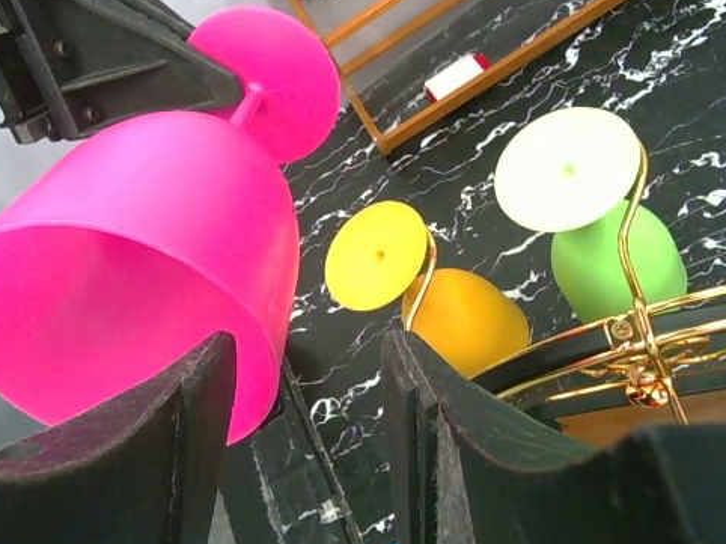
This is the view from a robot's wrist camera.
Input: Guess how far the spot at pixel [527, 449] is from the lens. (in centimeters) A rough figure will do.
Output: 7 centimeters
